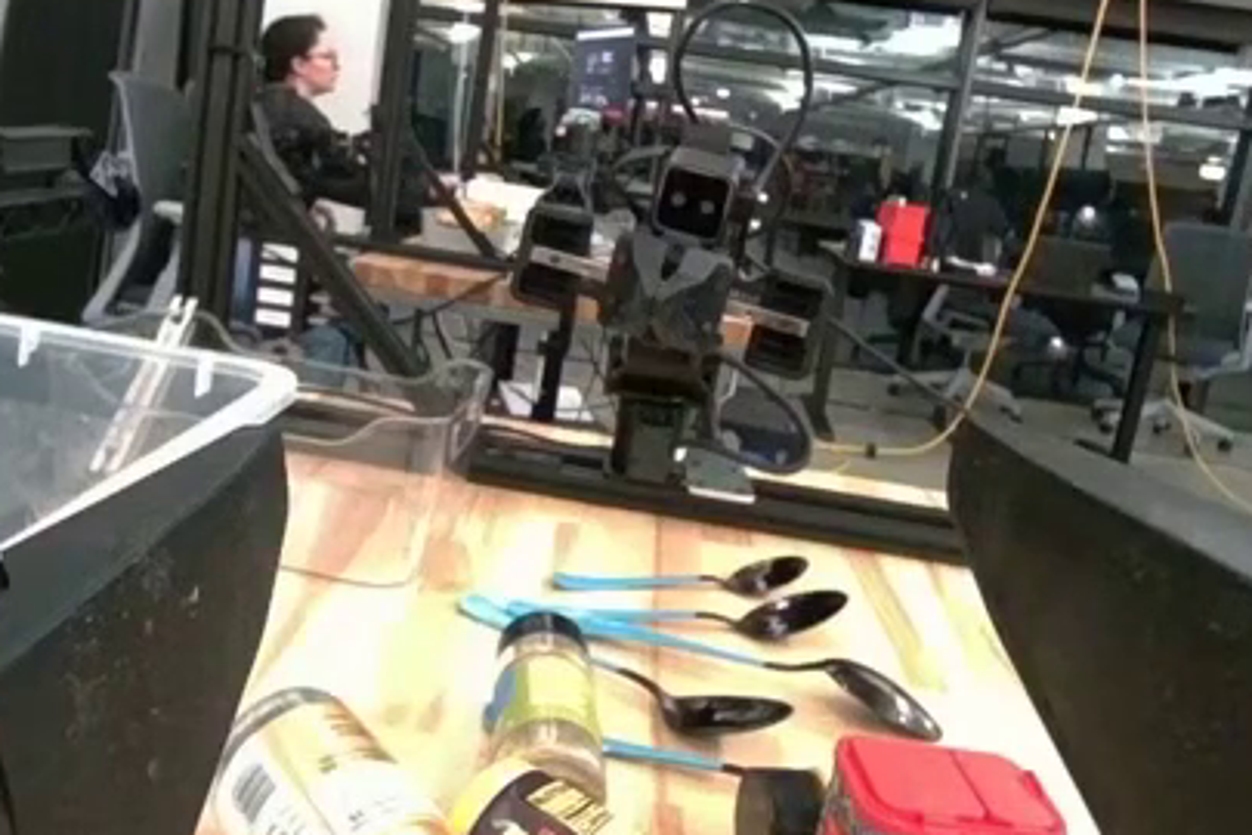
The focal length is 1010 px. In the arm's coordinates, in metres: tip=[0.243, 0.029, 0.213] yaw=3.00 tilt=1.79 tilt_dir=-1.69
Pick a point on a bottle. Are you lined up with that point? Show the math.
Bottle: pixel (542, 725)
Going straight down, the gripper lands: below the image
Offset right in the image ≈ 0.011 m
Offset up in the image ≈ 0.269 m
Image right, in the arm's axes = (cos(yaw), sin(yaw)) = (cos(3.00), sin(3.00)) = (-0.990, 0.141)
Image up, in the arm's axes = (-sin(yaw), cos(yaw)) = (-0.141, -0.990)
Move = offset right * image right + offset up * image up = 0.011 * (-0.990, 0.141) + 0.269 * (-0.141, -0.990) = (-0.049, -0.265) m
Goal = tip + move = (0.243, 0.029) + (-0.049, -0.265) = (0.194, -0.236) m
Distance to move = sqrt((-0.049)^2 + (-0.265)^2) = 0.269 m
Lined up (within 0.02 m)? 0.269 >= 0.02, so no
